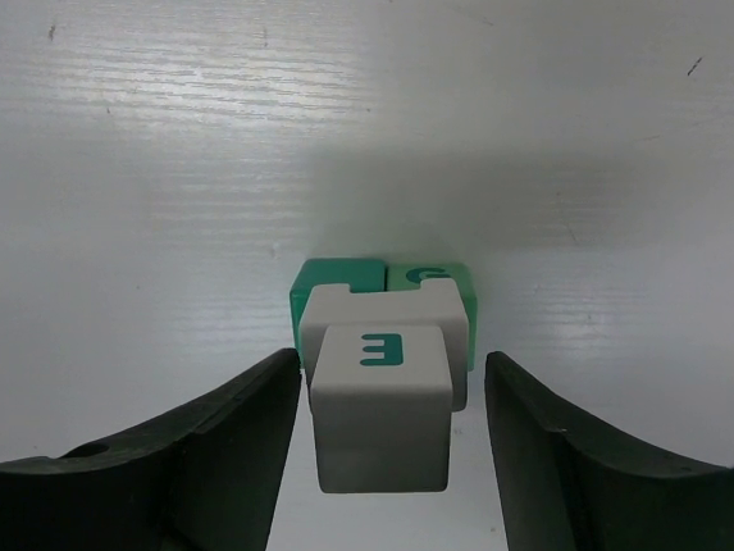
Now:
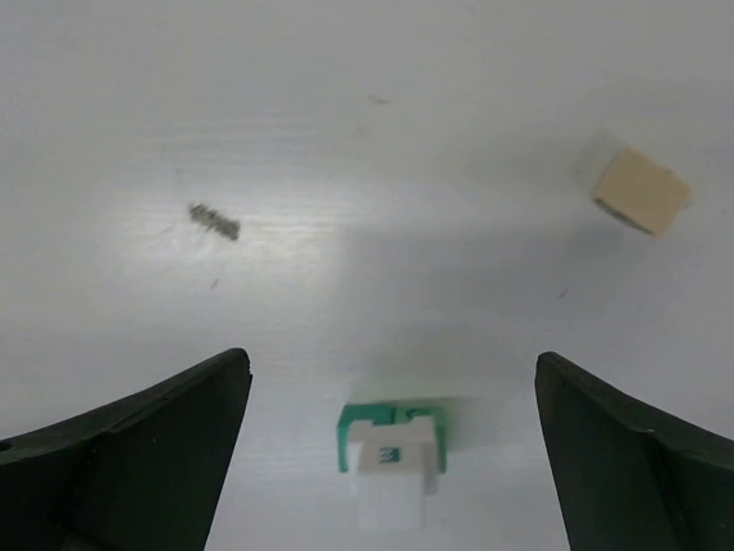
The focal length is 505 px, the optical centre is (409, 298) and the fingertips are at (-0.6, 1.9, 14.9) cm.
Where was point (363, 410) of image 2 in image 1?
[332, 268]
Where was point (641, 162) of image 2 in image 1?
out of view
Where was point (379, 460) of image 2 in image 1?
[361, 359]
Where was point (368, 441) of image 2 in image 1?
[339, 320]
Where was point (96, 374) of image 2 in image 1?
out of view
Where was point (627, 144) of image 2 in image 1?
out of view
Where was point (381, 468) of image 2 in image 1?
[364, 374]
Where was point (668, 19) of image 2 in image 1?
out of view
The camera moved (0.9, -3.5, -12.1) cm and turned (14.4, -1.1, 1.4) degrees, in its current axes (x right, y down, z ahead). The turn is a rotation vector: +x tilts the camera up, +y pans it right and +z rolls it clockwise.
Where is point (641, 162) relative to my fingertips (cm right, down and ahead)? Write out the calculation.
In image 1: out of view, so can't triangulate
Estimated depth ≈ 26.0 cm
Right of the camera = (x − centre x) × depth ÷ focal length = (641 − 409) × 26.0 ÷ 505 = 11.9 cm
Down from the camera = (y − centre y) × depth ÷ focal length = (162 − 298) × 26.0 ÷ 505 = -7.0 cm
From the fingertips = (right, down, depth) − fingertips = (11.9, -7.0, 26.0) − (-0.6, 1.9, 14.9) = (12.5, -8.9, 11.1) cm
Between the fingers? no
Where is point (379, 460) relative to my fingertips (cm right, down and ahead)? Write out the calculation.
In image 1: (361, 359)
Lens distortion: too large to triangulate
Estimated depth ≈ 22.8 cm
Right of the camera = (x − centre x) × depth ÷ focal length = (379 − 409) × 22.8 ÷ 505 = -1.4 cm
Down from the camera = (y − centre y) × depth ÷ focal length = (460 − 298) × 22.8 ÷ 505 = 7.3 cm
From the fingertips = (right, down, depth) − fingertips = (-1.4, 7.3, 22.8) − (-0.6, 1.9, 14.9) = (-0.8, 5.4, 7.9) cm
Between the fingers? no
